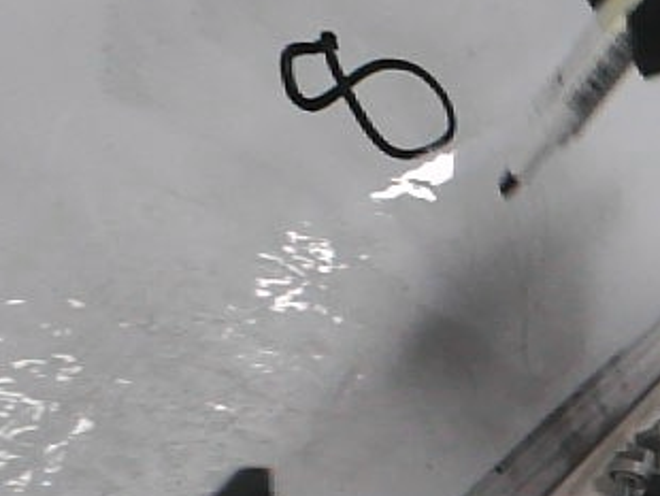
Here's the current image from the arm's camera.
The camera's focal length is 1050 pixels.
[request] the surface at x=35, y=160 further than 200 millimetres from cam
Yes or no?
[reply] Yes
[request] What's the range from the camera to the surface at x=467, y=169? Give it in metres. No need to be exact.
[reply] 0.38 metres
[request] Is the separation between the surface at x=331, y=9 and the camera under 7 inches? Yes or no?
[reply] No
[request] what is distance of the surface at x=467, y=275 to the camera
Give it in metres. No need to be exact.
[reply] 0.36 metres
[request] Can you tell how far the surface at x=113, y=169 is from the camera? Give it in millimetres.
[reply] 295 millimetres
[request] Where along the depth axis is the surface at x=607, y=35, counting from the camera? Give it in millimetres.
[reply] 247 millimetres
